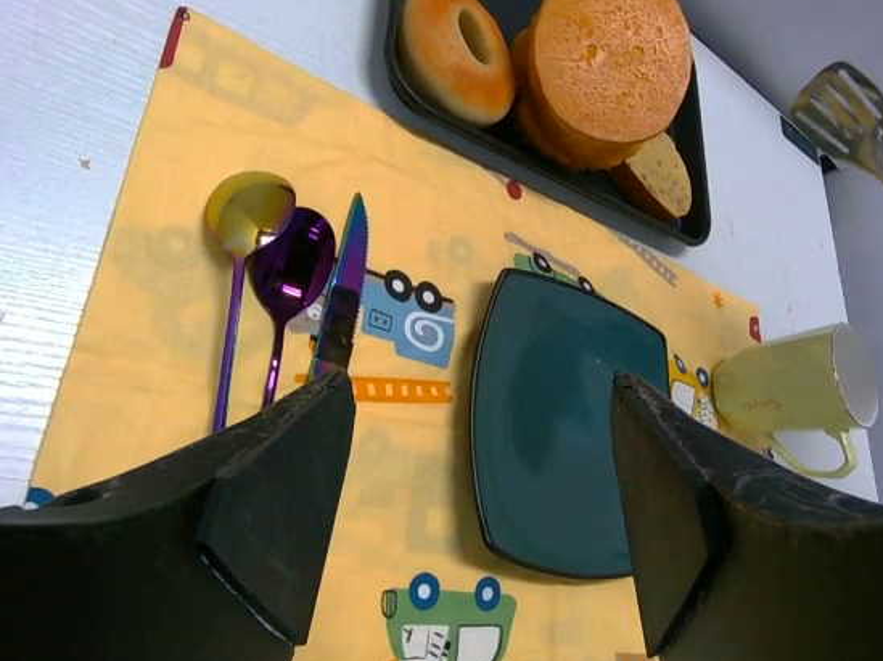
Question: Which of the two, the knife at 333,348 or the cup at 809,380, is closer to the fingers of the gripper?
Answer: knife

Question: Which of the two, the purple spoon at 291,269 or the bread at 455,60, is closer to the fingers of the gripper?
Answer: purple spoon

Question: gripper to the gold spoon at 248,213: go left or go right?
Answer: left

Question: Going 66mm along the direction the fingers point: short of the gold spoon at 248,213 still?
Answer: Yes

